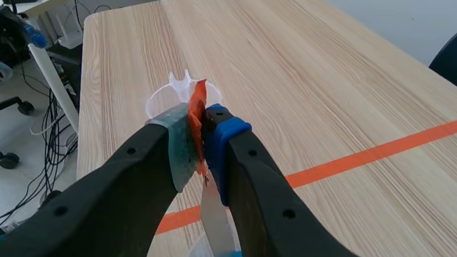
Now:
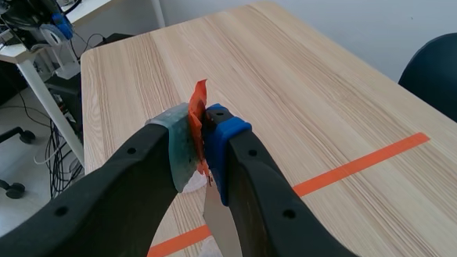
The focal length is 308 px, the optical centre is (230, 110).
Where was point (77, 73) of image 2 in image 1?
[81, 42]
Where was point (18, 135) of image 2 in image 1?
[16, 105]
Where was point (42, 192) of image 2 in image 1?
[36, 164]
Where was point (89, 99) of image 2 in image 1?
[90, 62]
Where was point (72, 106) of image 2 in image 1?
[73, 78]
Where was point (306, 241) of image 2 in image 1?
on the gripper
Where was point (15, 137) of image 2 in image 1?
[13, 106]
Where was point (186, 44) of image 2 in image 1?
[198, 14]
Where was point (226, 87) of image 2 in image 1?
[240, 60]
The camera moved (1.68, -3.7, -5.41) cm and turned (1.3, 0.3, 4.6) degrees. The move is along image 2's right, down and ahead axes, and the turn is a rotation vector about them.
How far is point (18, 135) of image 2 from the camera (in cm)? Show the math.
In image 1: (16, 105)
Lens distortion: small
With the camera's turn undone = (16, 105) rotated by (-1.3, -0.3, -4.6) degrees = (14, 129)
Parallax in y = 129 - 135 = -6 px, too small to triangulate
Estimated depth ≈ 180.1 cm
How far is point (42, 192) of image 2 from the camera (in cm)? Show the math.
In image 1: (36, 164)
Lens distortion: small
With the camera's turn undone = (36, 164) rotated by (-1.3, -0.3, -4.6) degrees = (38, 187)
Parallax in y = 187 - 192 = -5 px, too small to triangulate
Estimated depth ≈ 145.6 cm
